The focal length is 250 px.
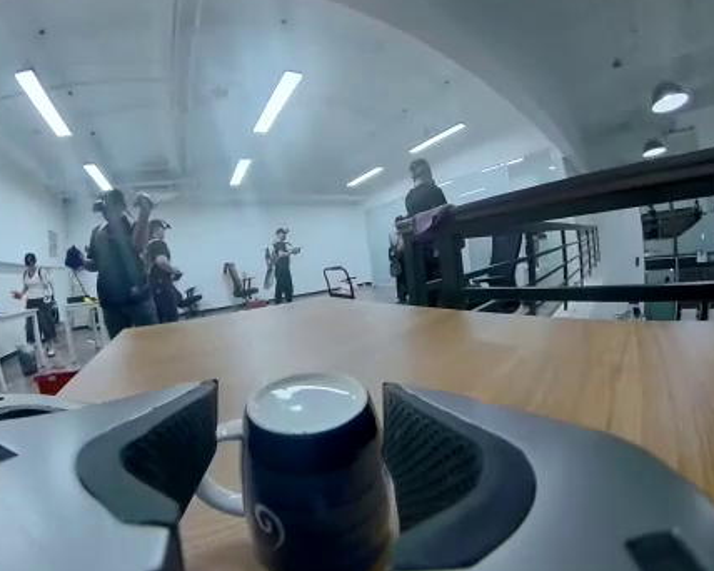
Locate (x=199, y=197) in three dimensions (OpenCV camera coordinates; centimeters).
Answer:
(-352.1, -200.3, 475.5)

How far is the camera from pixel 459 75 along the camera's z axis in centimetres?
321.0

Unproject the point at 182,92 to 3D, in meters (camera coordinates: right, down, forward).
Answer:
(-2.236, -2.653, 2.307)

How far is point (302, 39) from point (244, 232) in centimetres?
405.1

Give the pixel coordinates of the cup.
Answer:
[311,503]

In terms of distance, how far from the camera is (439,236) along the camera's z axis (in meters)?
0.76

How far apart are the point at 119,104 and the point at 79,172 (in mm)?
2515

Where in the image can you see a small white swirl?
[267, 528]

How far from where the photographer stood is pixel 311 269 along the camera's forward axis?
581.2 centimetres

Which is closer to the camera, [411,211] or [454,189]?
[411,211]

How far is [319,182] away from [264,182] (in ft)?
4.35

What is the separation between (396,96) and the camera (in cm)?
356.0

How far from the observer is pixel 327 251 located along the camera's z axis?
596.6 centimetres

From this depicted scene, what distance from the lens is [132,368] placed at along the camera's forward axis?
0.34m

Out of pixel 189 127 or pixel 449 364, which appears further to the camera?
pixel 189 127

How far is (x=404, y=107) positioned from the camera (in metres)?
3.90

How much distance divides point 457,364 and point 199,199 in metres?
6.10

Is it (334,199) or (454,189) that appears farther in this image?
(334,199)

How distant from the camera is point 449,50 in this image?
129.1cm
